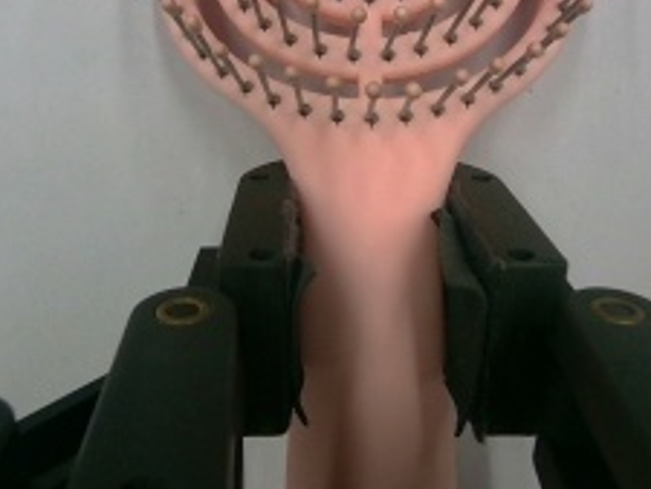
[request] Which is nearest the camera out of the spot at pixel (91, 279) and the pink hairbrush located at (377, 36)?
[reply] pink hairbrush located at (377, 36)
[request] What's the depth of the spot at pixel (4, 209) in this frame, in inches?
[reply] 4.5
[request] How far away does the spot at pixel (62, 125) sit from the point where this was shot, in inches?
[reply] 4.5
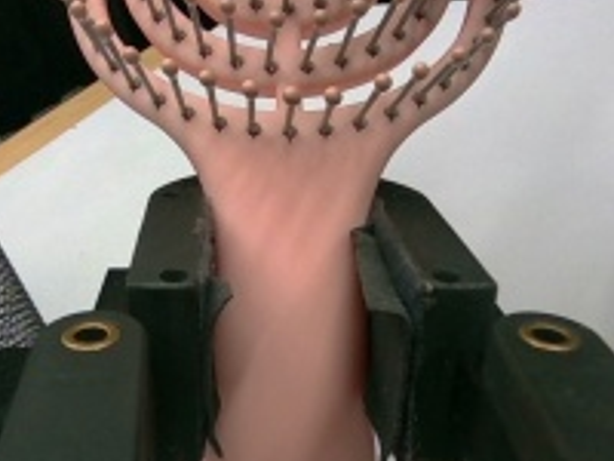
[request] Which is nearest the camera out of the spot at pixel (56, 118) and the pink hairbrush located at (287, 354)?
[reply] pink hairbrush located at (287, 354)
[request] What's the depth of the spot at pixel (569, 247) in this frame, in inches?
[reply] 9.8
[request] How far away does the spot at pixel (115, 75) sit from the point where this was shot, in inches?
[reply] 3.8
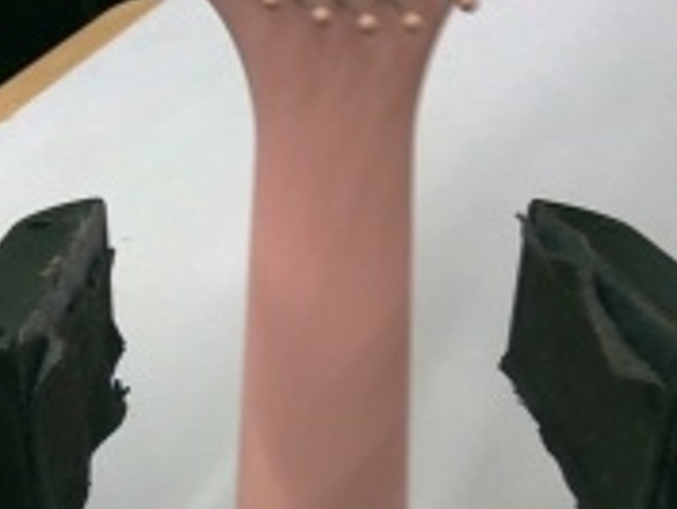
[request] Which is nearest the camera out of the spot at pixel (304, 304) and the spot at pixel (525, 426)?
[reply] spot at pixel (304, 304)
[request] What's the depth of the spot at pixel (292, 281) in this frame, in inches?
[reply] 4.7
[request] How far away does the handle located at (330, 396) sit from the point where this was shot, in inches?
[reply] 4.8
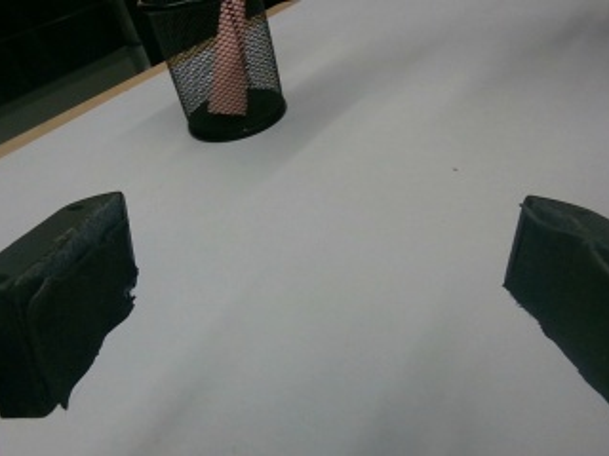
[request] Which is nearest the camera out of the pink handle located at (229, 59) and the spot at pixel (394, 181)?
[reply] spot at pixel (394, 181)
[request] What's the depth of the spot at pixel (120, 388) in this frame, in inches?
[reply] 6.5
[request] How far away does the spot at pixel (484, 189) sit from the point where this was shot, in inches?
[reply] 8.9
